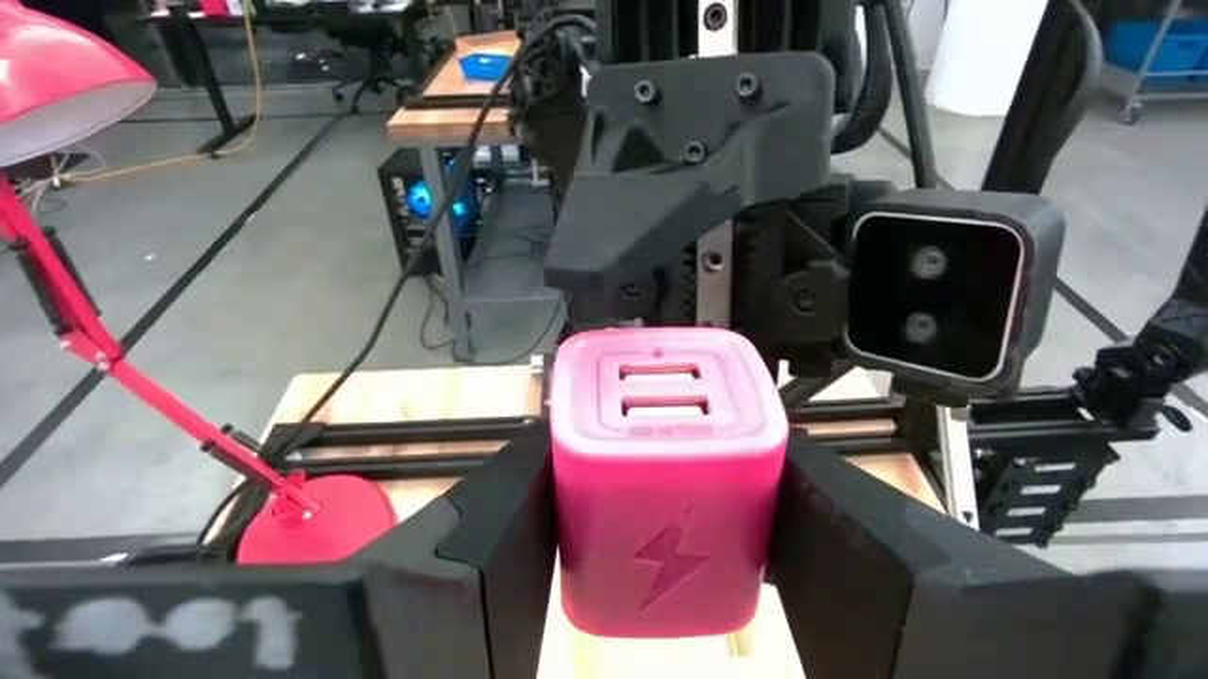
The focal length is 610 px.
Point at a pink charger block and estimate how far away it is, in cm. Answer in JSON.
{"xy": [665, 470], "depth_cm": 8.1}
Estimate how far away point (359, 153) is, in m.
3.880
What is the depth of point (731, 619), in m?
0.093
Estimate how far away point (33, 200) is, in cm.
338.9
